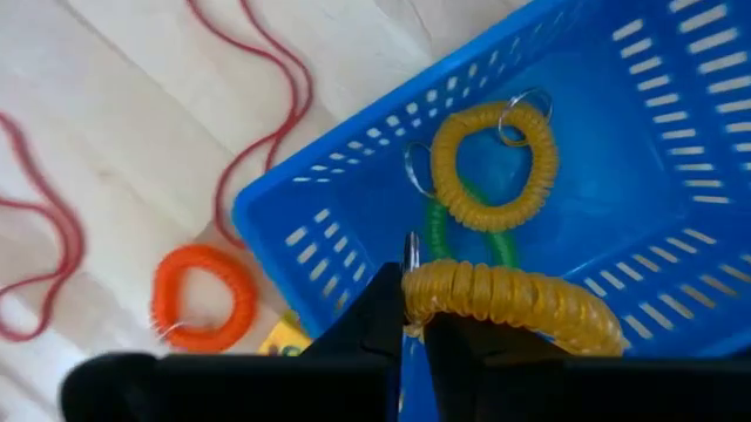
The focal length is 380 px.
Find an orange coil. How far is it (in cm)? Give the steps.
Location: (202, 340)
Edges: (154, 293), (256, 304)
Apparent size = sqrt((256 - 154)**2 + (304 - 293)**2) = 103 px
Real size ~ 4.9 cm
Depth = focal length * real size / apparent size = 380 * 4.9 / 103 = 18.1 cm
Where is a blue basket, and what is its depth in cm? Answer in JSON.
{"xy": [637, 230], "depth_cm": 15.9}
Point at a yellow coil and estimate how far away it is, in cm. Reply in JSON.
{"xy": [484, 217], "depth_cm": 15.3}
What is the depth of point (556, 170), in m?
0.15
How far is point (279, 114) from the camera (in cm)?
16.4
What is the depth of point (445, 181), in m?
0.15
